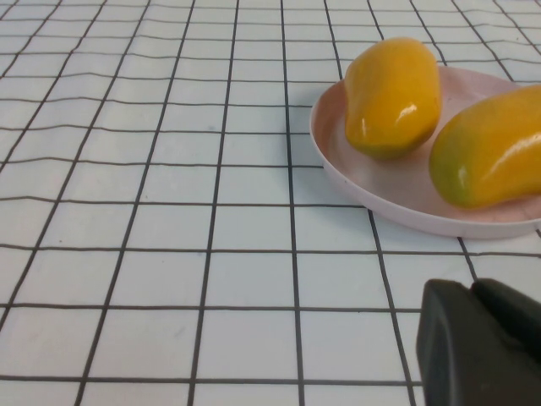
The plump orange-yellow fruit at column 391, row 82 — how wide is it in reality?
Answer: About 0.057 metres.
